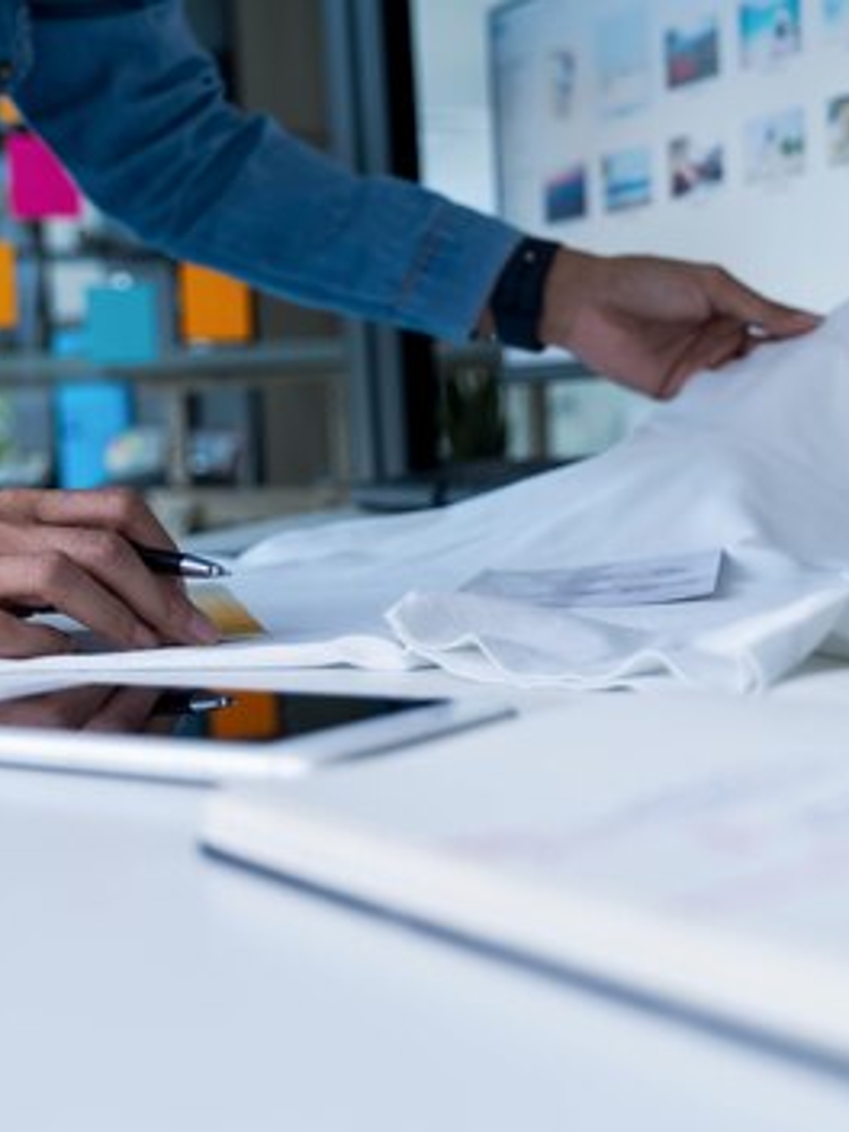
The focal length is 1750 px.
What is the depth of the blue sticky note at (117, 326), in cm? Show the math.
Edge pixels: (122, 278), (121, 363)
Real size ≈ 15.8 cm
Apparent size = √((122 - 121)² + (363 - 278)²) = 85 px
Depth = focal length · real size / apparent size = 1750 · 15.8 / 85 = 325.3 cm
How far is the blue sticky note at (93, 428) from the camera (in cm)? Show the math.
Edge pixels: (94, 382), (94, 486)
Real size ≈ 26.9 cm
Apparent size = 486 - 382 = 104 px
Depth = focal length · real size / apparent size = 1750 · 26.9 / 104 = 452.6 cm
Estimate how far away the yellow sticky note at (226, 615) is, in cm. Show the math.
Edge pixels: (196, 583), (252, 639)
Real size ≈ 3.7 cm
Apparent size = √((252 - 196)² + (639 - 583)²) = 79 px
Depth = focal length · real size / apparent size = 1750 · 3.7 / 79 = 82.0 cm
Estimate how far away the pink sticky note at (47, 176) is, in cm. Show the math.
Edge pixels: (27, 131), (27, 223)
Real size ≈ 17.4 cm
Apparent size = 223 - 131 = 92 px
Depth = focal length · real size / apparent size = 1750 · 17.4 / 92 = 331.0 cm
